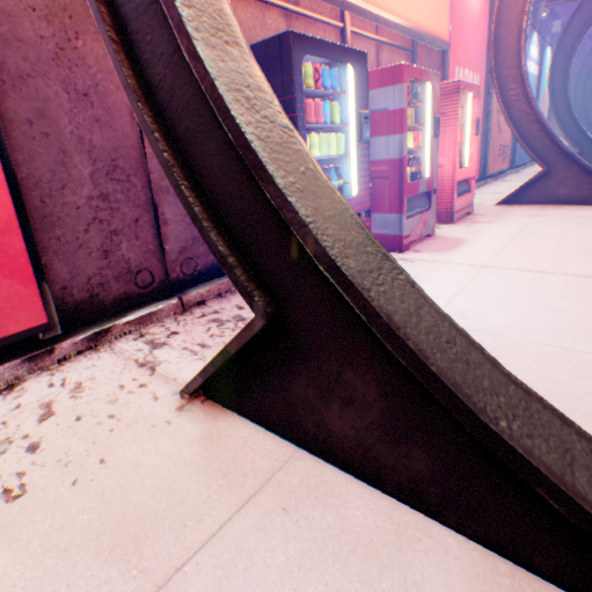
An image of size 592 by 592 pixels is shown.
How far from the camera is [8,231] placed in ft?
7.05

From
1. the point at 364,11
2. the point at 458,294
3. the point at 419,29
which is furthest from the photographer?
the point at 419,29

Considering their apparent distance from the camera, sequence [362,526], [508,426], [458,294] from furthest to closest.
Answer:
[458,294] > [362,526] > [508,426]

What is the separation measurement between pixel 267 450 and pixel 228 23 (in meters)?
1.73

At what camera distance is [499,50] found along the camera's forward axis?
634cm

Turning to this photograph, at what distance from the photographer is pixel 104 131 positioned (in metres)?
2.60

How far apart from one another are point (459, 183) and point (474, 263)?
107 inches

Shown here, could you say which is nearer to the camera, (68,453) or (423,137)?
(68,453)

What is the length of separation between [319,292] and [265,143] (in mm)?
540

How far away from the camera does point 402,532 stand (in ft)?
4.17

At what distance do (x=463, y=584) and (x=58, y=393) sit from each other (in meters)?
2.16

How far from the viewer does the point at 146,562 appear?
122cm

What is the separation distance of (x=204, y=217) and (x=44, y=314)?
1.65 m

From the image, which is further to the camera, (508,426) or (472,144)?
(472,144)

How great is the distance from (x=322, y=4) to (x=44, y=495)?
526 cm

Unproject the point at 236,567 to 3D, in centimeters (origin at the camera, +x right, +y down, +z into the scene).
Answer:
(-19, 84, 119)

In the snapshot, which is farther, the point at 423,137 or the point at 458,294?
the point at 423,137

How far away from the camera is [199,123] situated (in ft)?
4.55

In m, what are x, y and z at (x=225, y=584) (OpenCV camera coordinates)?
(-0.21, 0.86, 1.15)

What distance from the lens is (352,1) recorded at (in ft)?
13.8

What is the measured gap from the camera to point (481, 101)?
914 centimetres

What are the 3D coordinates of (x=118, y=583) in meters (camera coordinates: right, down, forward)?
(-0.55, 0.88, 1.16)

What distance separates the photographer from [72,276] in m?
2.61
